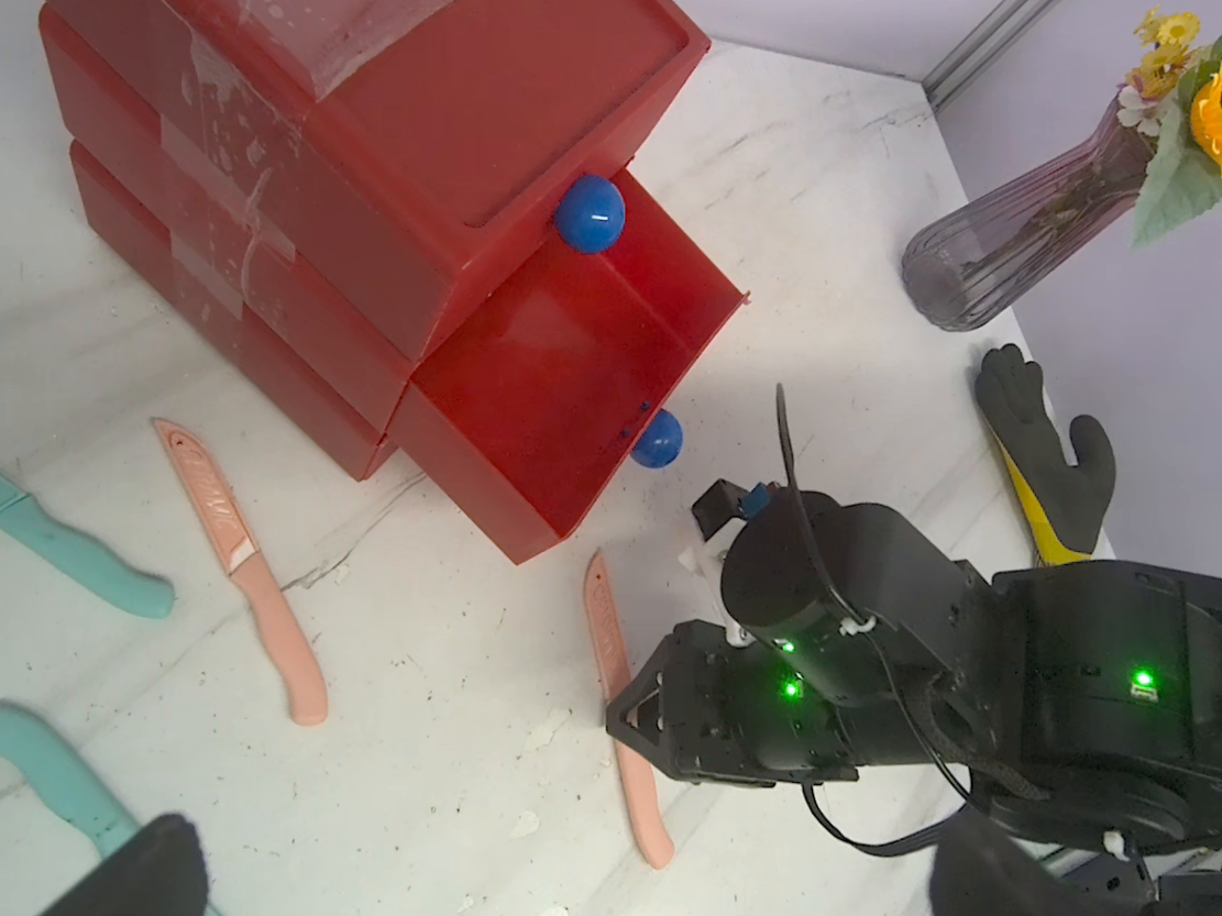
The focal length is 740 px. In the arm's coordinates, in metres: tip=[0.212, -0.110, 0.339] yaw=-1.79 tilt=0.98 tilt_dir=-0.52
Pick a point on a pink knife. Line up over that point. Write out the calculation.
Pink knife: pixel (202, 477)
Going straight down, the gripper lands at: (314, 830)
Error right in the picture ~ -0.080 m
Error up in the picture ~ 0.158 m
Picture right, in the arm's axes = (cos(yaw), sin(yaw)) = (cos(-1.79), sin(-1.79)) = (-0.217, -0.976)
Picture up, in the arm's axes = (-sin(yaw), cos(yaw)) = (0.976, -0.217)
Move = error right * picture right + error up * picture up = -0.080 * (-0.217, -0.976) + 0.158 * (0.976, -0.217) = (0.172, 0.044) m
New position = tip + move = (0.212, -0.110) + (0.172, 0.044) = (0.384, -0.066) m
Distance to move = sqrt(0.172**2 + 0.044**2) = 0.178 m
Already lined up (within 0.02 m)? 0.178 >= 0.02, so no
